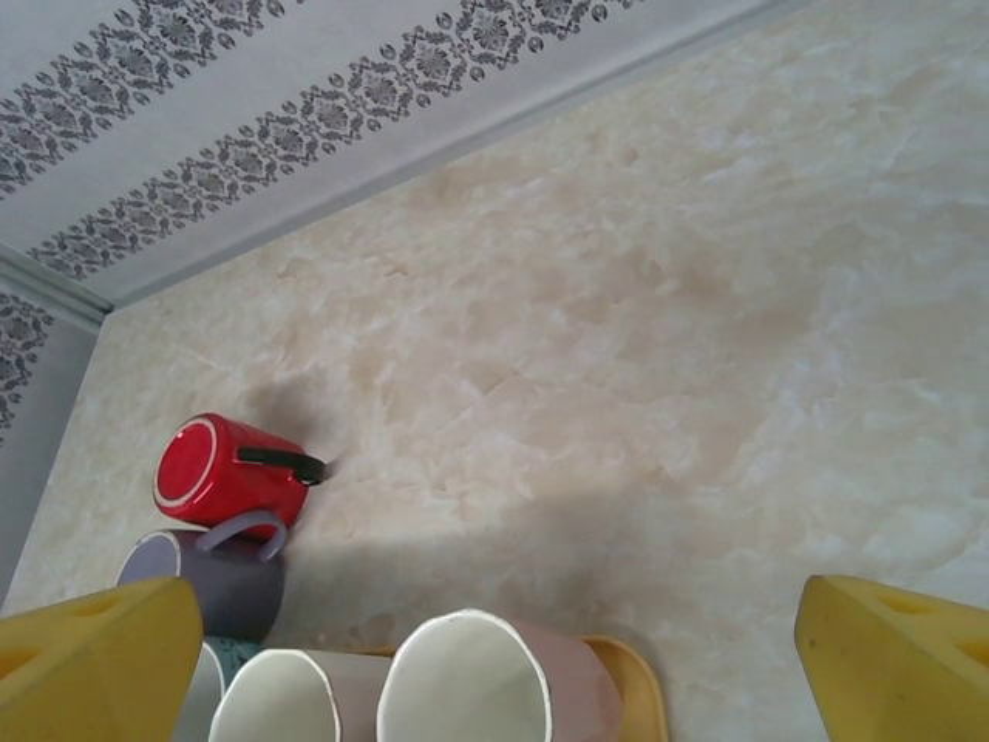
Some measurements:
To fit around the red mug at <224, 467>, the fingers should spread 71 millimeters.
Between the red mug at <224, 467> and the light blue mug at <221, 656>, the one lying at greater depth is the red mug.
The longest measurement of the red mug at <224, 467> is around 111 millimeters.
